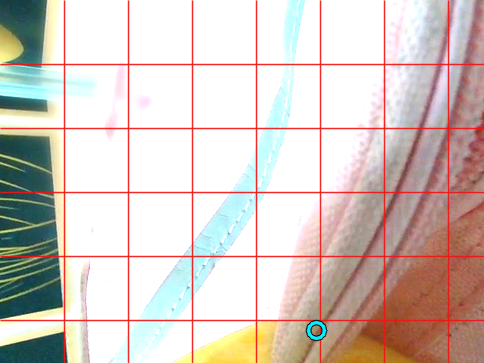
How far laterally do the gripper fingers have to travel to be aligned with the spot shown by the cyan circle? Just about 5 mm right.
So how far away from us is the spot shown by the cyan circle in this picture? Looks like 64 mm.
